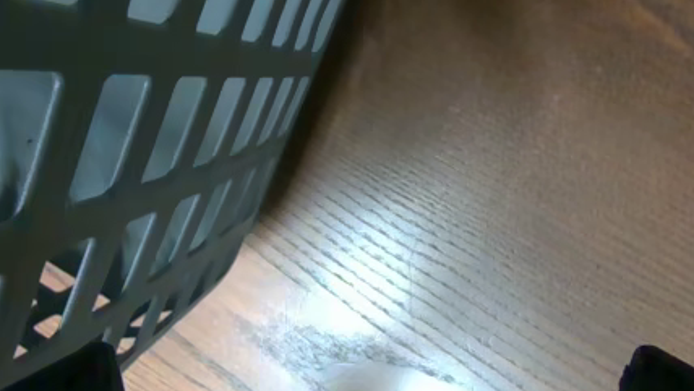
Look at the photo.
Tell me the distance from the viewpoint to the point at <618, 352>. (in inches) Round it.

Somewhere near 9 in.

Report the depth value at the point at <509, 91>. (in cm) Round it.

The point at <509, 91> sits about 23 cm away.

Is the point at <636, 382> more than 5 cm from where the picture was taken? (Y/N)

Y.

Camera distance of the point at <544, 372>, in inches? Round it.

The point at <544, 372> sits about 10 in away.

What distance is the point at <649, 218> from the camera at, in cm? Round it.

It's about 22 cm away.

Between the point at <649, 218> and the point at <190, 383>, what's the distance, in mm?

Roughly 260 mm.

